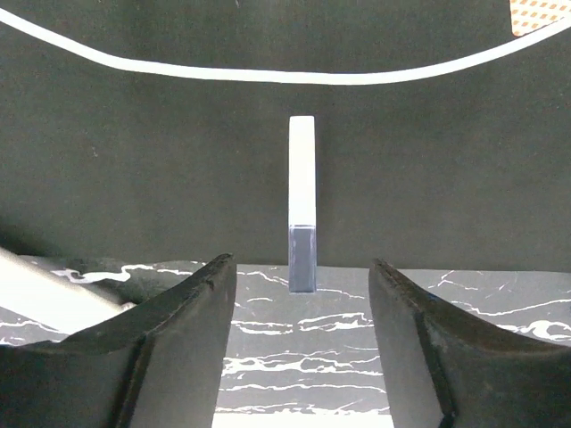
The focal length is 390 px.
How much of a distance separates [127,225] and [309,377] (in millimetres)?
199

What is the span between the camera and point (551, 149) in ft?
0.54

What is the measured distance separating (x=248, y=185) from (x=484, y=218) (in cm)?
12.1

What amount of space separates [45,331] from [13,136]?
0.17 metres

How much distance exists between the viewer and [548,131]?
0.521 feet

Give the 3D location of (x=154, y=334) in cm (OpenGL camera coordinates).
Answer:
(-2.5, -2.3, -7.6)

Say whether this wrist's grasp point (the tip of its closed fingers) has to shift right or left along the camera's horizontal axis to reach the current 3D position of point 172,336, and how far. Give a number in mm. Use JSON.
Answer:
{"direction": "left", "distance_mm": 30}

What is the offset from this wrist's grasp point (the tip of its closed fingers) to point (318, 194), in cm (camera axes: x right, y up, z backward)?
(1.0, 2.8, -3.7)

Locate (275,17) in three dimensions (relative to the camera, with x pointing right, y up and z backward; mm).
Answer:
(-3, 68, -135)

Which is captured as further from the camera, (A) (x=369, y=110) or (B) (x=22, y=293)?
(B) (x=22, y=293)

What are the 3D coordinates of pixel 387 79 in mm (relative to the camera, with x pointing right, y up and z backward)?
(40, 52, -147)

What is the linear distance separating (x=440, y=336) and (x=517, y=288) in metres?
0.20

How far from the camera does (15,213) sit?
20.2 centimetres

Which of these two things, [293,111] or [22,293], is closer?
[293,111]

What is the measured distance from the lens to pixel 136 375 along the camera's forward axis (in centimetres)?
6.4

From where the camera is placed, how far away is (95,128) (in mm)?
167

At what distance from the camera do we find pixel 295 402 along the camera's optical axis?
35.0cm

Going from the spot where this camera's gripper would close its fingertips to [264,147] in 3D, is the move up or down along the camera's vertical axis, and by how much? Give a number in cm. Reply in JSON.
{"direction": "up", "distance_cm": 4.8}

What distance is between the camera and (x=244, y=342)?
0.28 m

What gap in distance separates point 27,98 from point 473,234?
0.22 metres

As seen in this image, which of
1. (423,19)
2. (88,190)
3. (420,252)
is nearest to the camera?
(423,19)

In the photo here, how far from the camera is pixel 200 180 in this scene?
0.18 metres

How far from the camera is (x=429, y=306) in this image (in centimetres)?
9.2

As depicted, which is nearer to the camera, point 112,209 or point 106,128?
point 106,128

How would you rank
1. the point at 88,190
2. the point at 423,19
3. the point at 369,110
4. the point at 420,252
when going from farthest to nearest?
1. the point at 420,252
2. the point at 88,190
3. the point at 369,110
4. the point at 423,19

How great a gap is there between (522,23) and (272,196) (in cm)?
12.2

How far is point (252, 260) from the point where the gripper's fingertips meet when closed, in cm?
7.5
